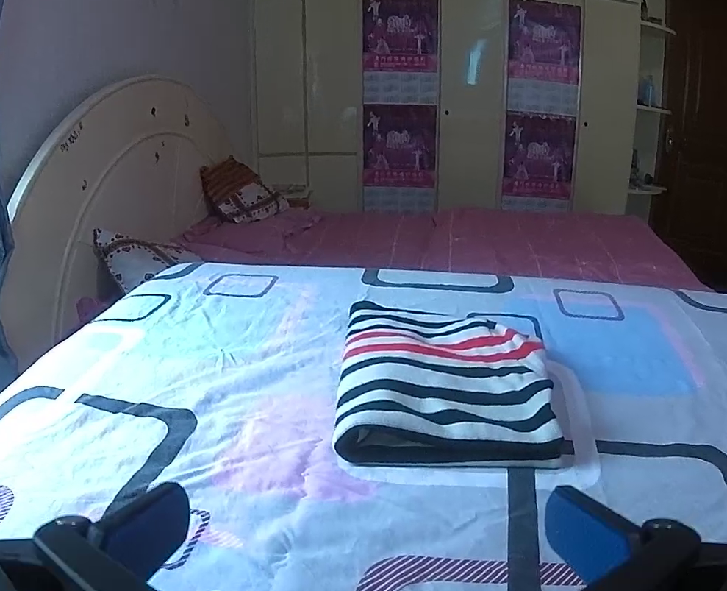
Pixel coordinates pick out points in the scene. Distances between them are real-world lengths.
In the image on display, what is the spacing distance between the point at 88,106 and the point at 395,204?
1.878m

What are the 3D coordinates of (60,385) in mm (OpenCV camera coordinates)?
(-378, 103, 601)

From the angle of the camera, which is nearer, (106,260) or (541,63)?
(106,260)

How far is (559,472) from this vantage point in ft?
1.545

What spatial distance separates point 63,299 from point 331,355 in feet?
3.104

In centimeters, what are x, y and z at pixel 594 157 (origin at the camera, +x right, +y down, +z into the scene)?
(125.7, -78.2, 276.1)

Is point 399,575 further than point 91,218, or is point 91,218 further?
point 91,218

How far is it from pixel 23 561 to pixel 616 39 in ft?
10.338

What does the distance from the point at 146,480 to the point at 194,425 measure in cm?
9.3

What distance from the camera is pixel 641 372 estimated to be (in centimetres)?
63.9

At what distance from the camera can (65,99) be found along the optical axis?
129.3cm

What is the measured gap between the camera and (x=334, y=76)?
8.947ft

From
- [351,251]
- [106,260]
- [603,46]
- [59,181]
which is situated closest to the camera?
[59,181]

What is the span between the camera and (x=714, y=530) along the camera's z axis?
0.378 meters

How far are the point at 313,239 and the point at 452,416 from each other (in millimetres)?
1674

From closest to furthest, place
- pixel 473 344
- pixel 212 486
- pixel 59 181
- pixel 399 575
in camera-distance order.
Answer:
pixel 399 575
pixel 212 486
pixel 473 344
pixel 59 181

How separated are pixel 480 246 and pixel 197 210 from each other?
1.093 meters

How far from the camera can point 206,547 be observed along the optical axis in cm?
38.6

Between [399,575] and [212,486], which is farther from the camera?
[212,486]

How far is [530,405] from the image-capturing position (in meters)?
0.507

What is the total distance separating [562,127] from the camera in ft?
8.908

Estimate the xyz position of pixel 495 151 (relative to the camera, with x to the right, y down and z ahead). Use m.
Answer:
(0.695, -0.780, 2.802)

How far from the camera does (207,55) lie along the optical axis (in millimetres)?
2159
